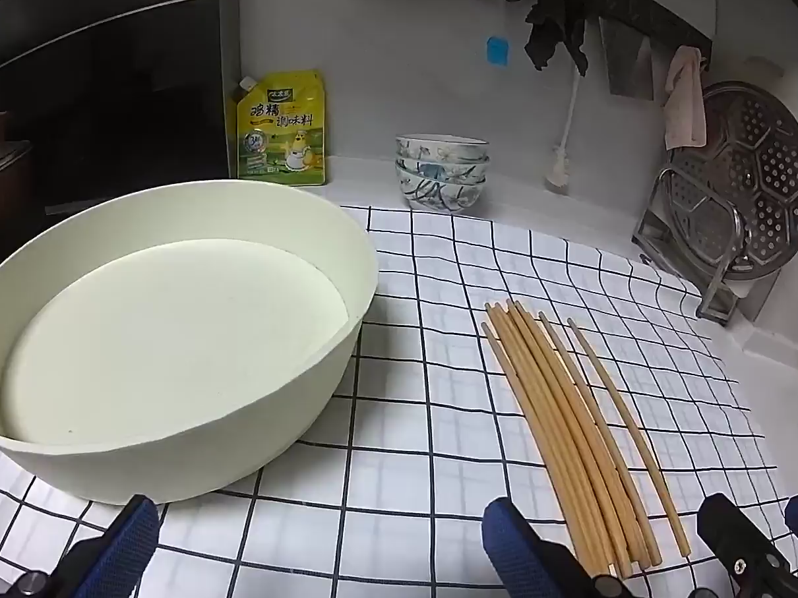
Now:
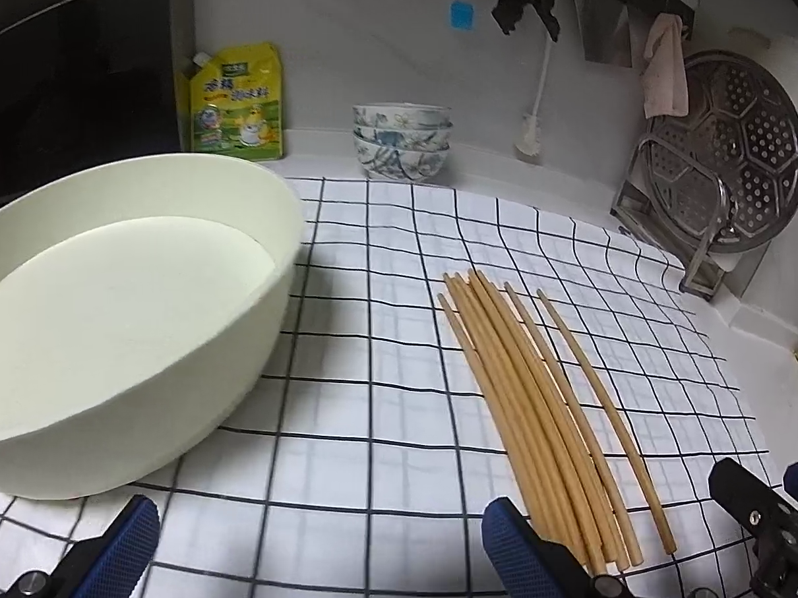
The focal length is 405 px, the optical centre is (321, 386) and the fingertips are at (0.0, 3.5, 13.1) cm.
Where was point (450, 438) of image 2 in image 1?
[498, 453]
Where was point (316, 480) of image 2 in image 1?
[387, 489]
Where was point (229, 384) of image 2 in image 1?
[311, 405]
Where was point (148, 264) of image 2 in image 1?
[215, 287]
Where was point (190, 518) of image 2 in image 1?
[274, 522]
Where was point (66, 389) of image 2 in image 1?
[146, 403]
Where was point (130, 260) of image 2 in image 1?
[197, 281]
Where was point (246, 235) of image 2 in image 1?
[310, 264]
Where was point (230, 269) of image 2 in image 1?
[300, 299]
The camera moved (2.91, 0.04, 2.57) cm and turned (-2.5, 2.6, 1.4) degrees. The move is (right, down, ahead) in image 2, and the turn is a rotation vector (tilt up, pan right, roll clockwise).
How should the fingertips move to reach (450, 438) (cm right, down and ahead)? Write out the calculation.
In image 1: (498, 453)
Lens distortion: too large to triangulate
Depth ≈ 21.0 cm
Right of the camera ≈ 7.0 cm
Down from the camera ≈ 2.8 cm
Offset = (right, down, depth) - fingertips = (7.0, 2.8, 21.0) - (0.0, 3.5, 13.1) = (7.0, -0.7, 7.9) cm
Would closing now pinch that exact spot? no
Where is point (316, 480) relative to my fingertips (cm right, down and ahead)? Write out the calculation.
In image 1: (387, 489)
Lens distortion: small
With the camera's turn undone = (387, 489) rotated by (2.5, -2.6, -1.4) degrees = (370, 468)
Disparity in x = 370 - 316 = 54 px
Pixels from centre = 370 - 321 = 49 px
Depth = (focal length * move right - pixels from centre * move ahead) / disparity = (405 * 2.91 - 49 * 2.57) / 54 = (1178.55 - 125.93) / 54 = 1052.62 / 54 = 19.5 cm
Right of the camera = (x - centre x) * depth / focal length = (316 - 321) * 19.5 / 405 = -0.2 cm
Down from the camera = (y - centre y) * depth / focal length = (480 - 386) * 19.5 / 405 = 4.5 cm
Offset = (right, down, depth) - fingertips = (-0.2, 4.5, 19.5) - (0.0, 3.5, 13.1) = (-0.2, 1.0, 6.4) cm
Would closing now pinch that exact spot? no
